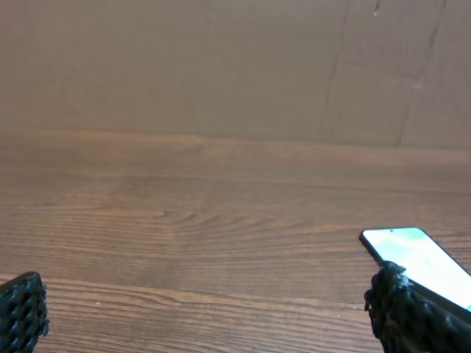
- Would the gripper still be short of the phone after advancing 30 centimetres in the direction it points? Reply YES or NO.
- NO
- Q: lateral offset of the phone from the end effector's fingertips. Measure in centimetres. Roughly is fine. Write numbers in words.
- Twenty-three centimetres right
